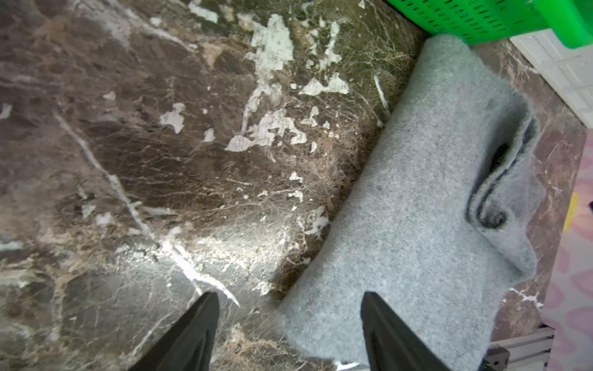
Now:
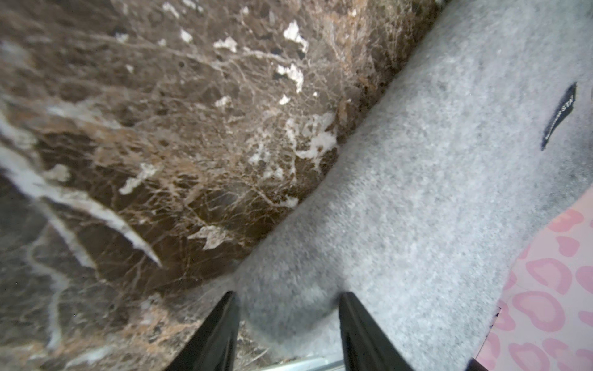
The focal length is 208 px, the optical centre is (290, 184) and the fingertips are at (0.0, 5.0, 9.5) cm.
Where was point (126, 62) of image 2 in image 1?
[223, 215]
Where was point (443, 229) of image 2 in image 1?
[408, 267]
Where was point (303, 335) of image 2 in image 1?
[319, 341]
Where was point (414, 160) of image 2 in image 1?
[369, 233]
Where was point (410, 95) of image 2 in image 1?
[362, 195]
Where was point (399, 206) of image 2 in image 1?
[365, 259]
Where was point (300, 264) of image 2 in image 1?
[311, 299]
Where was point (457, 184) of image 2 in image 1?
[407, 238]
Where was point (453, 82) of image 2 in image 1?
[386, 184]
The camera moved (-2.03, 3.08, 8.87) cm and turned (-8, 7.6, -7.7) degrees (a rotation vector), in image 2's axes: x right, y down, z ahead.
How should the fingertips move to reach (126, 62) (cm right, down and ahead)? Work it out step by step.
Match in image 1: (223, 215)
Lens distortion: small, but non-square pixels can throw off triangulation
Depth by eye ≈ 7.2 cm
Right of the camera ≈ -5.7 cm
Down from the camera ≈ -3.9 cm
Offset = (right, down, depth) - fingertips = (-5.7, -3.9, 7.2) - (0.0, 5.0, 9.5) = (-5.7, -8.9, -2.3) cm
Between the fingers? no
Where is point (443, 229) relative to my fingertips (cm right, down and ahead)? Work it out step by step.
Match in image 1: (408, 267)
Lens distortion: small
Corrected for the turn = (408, 267) rotated by (8, -7.6, 7.7) degrees = (361, 243)
Parallax in x = 361 - 443 = -82 px
Pixels from centre = 361 - 290 = 71 px
Depth = (focal length × move right - pixels from centre × move ahead) / parallax = (208 × (-2.03) - 71 × 8.87) / (-82) = (-422.24 - 629.77) / (-82) = -1052.01 / (-82) = 12.8 cm
Right of the camera ≈ 9.5 cm
Down from the camera ≈ 2.6 cm
Offset = (right, down, depth) - fingertips = (9.5, 2.6, 12.8) - (0.0, 5.0, 9.5) = (9.5, -2.4, 3.3) cm
Between the fingers? no
